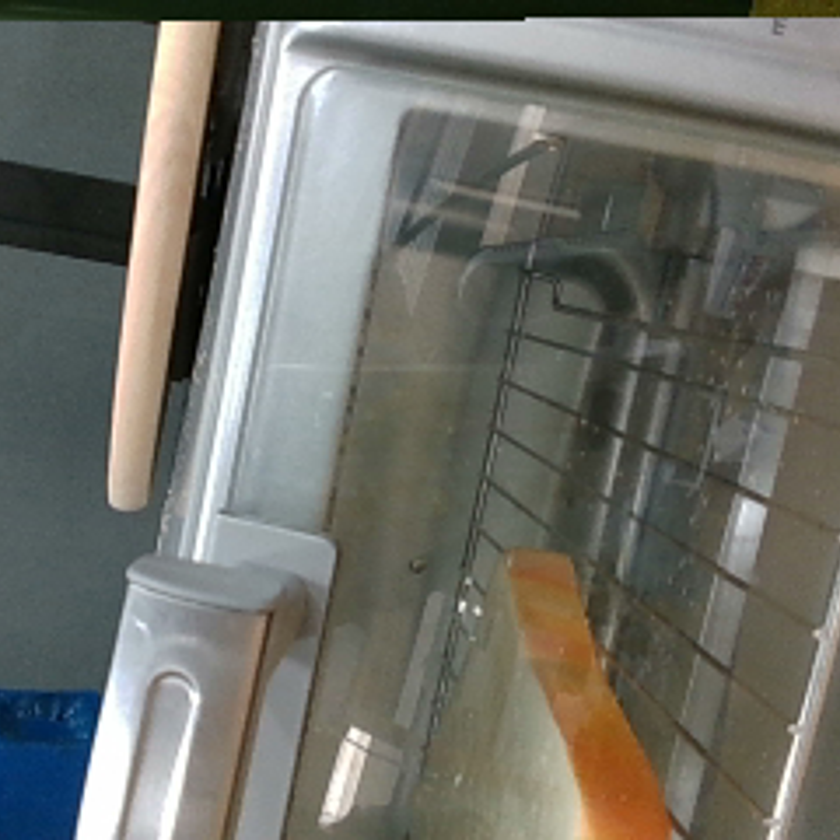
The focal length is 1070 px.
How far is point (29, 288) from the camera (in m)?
0.48
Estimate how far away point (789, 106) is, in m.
0.17
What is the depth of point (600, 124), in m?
0.18
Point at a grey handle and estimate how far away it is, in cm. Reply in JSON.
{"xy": [201, 701], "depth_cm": 14.6}
